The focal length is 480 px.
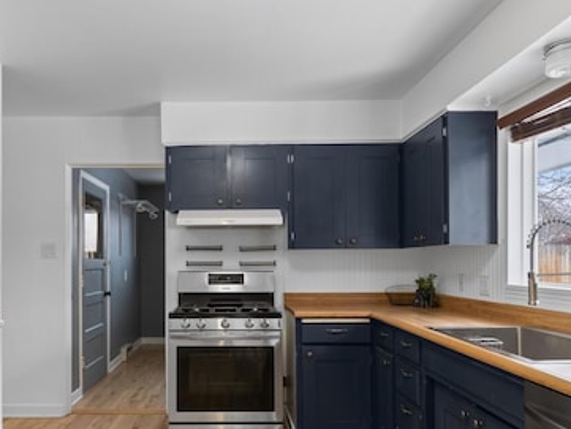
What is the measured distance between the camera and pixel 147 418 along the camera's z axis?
11.7ft

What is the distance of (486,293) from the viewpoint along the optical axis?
10.1ft

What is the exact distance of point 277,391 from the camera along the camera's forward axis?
3057 mm

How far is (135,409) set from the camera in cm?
375

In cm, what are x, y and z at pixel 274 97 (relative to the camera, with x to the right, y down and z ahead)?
(-10, -85, 364)

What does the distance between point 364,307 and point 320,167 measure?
1.10 m

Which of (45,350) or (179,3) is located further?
(45,350)

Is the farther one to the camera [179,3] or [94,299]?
[94,299]

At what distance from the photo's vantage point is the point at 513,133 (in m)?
2.93

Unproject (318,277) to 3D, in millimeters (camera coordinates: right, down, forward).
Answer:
(249, 516, 3856)

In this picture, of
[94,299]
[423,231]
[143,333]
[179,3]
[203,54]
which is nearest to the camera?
[179,3]

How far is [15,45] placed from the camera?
8.51 ft

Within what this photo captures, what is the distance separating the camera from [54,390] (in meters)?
3.53

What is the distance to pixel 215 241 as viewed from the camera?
3.78 meters

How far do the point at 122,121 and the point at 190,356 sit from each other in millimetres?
2067

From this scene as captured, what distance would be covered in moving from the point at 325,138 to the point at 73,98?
6.23 feet

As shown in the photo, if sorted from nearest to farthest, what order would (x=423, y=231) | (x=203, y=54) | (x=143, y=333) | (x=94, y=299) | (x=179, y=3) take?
(x=179, y=3) → (x=203, y=54) → (x=423, y=231) → (x=94, y=299) → (x=143, y=333)

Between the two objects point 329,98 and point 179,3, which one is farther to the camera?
point 329,98

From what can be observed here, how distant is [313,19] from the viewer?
2526 millimetres

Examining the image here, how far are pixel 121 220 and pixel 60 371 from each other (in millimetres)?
2539

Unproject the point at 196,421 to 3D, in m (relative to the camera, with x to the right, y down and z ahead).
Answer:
(-0.59, 1.37, 2.98)

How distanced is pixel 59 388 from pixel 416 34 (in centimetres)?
352

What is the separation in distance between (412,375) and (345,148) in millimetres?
1803
